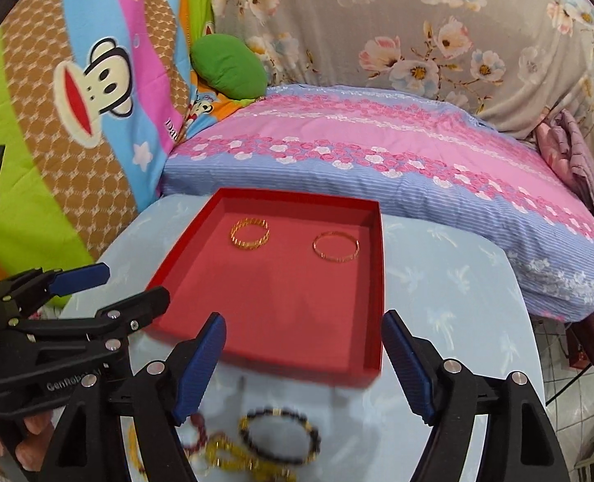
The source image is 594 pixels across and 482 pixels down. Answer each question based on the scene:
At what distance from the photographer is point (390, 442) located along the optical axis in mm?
159

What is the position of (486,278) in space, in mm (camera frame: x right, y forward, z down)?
(268, 284, 50)

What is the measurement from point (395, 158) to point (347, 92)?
644mm

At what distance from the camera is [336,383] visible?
0.636 feet

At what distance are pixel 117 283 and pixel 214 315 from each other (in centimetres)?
29.6

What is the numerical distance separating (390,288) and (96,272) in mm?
303

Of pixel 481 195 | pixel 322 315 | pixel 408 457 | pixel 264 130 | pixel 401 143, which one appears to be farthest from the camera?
pixel 264 130

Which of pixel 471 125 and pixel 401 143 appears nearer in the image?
pixel 401 143

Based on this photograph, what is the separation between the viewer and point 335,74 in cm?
94.5

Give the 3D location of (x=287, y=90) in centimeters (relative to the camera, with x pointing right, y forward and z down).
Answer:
(-4.2, 95.1, -64.5)

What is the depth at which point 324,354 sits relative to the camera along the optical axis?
230 mm

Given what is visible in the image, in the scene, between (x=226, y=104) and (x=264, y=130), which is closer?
(x=264, y=130)

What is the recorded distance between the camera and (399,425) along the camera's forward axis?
17.0cm

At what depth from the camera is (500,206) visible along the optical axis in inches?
14.49

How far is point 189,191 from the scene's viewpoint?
1.672 ft

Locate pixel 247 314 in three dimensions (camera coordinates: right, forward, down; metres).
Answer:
(-0.055, 0.268, 0.081)

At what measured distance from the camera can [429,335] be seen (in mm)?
234

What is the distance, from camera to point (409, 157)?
0.49 m

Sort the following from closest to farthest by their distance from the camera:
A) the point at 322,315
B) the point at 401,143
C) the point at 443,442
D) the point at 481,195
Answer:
the point at 443,442
the point at 322,315
the point at 481,195
the point at 401,143

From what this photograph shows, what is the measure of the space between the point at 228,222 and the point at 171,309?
0.17 m

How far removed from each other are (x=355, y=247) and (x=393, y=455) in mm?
258

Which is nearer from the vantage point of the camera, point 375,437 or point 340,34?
point 375,437

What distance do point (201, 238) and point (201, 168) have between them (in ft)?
0.68
